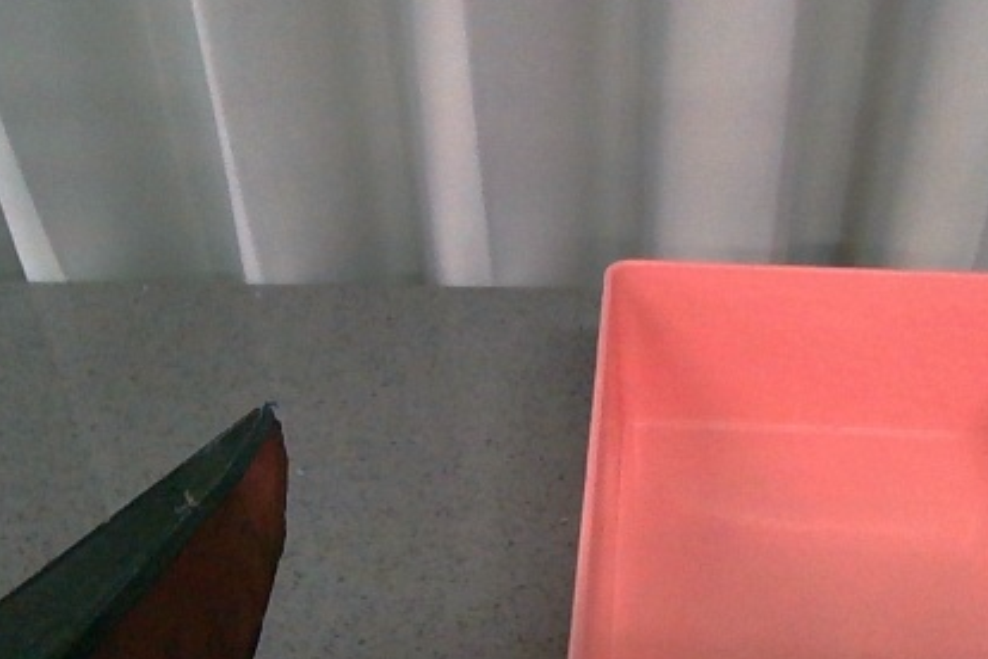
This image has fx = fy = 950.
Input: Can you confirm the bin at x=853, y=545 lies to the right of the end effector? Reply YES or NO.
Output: YES.
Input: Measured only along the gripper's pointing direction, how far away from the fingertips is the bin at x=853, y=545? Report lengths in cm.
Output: 25.2 cm.
